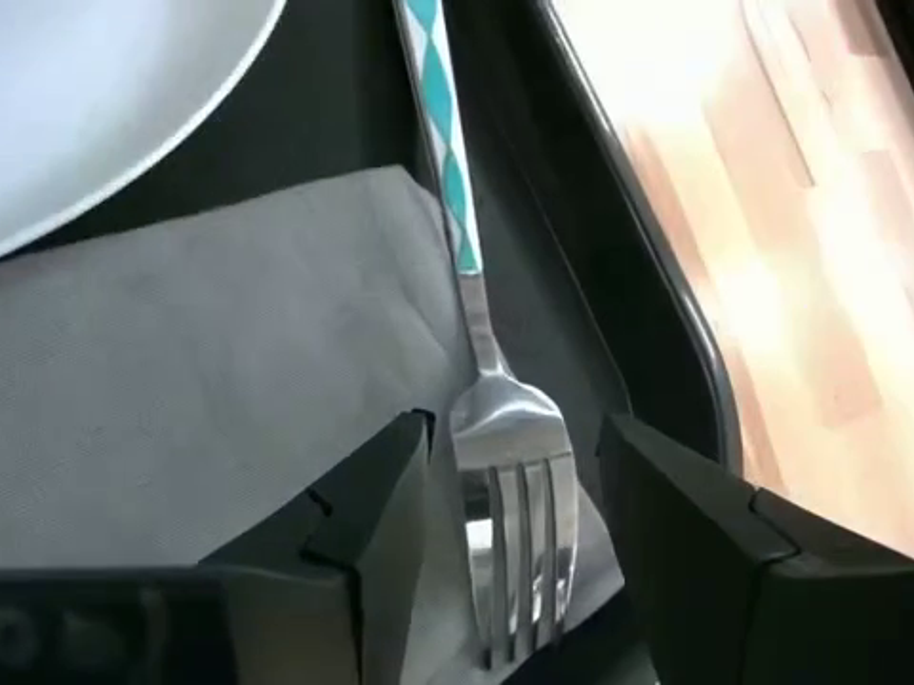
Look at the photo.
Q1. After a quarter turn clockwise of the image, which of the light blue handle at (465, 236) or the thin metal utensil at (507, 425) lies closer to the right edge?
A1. The light blue handle.

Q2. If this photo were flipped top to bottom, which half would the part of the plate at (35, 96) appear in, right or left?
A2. Left.

